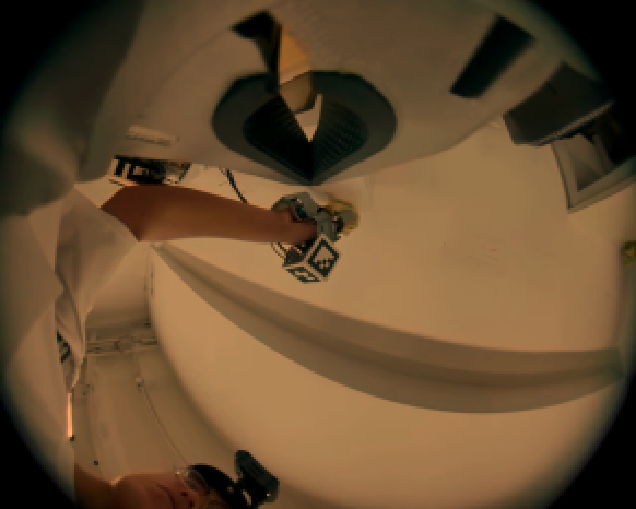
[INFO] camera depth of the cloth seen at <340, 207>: 325mm.
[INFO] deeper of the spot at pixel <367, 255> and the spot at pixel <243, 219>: The spot at pixel <367, 255>.
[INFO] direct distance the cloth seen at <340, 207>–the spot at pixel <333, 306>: 388mm.
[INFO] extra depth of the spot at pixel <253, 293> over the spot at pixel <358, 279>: 231mm.
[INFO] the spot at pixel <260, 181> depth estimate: 313mm.
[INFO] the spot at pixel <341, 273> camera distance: 553mm.
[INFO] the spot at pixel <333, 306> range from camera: 562mm.
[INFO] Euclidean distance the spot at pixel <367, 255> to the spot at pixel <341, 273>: 116mm.
